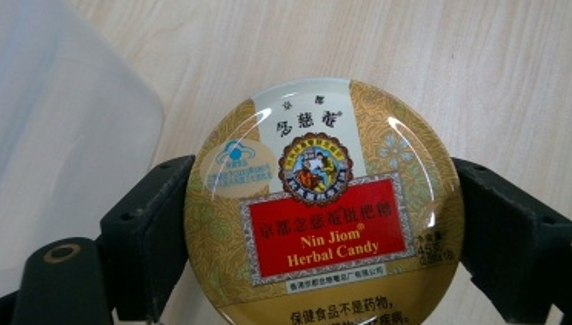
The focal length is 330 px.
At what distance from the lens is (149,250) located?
6.8 cm

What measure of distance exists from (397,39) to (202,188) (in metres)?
0.148

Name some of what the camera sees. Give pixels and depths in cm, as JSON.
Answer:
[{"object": "round gold tin", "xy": [323, 211], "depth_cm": 8.0}, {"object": "box", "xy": [29, 147], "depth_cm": 17.1}]

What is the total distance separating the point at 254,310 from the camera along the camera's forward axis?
0.259ft

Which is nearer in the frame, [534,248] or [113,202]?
[534,248]

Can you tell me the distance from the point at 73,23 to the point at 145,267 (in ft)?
0.569

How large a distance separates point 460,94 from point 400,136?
0.391 ft

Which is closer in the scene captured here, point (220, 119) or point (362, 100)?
point (362, 100)

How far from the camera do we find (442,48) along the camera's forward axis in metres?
0.180

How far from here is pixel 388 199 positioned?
8.0cm

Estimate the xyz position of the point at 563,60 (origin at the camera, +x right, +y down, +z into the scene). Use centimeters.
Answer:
(15.1, -5.5, 17.9)

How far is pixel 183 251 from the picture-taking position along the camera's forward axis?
0.086 meters

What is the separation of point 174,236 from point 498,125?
17.2 centimetres

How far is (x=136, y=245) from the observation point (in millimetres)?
65

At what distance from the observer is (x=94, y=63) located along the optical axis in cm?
17.8

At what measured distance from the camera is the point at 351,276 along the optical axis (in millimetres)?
79

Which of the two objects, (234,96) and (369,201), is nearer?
(369,201)

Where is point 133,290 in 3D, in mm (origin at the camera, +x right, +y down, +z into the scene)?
(-31, 26, 69)
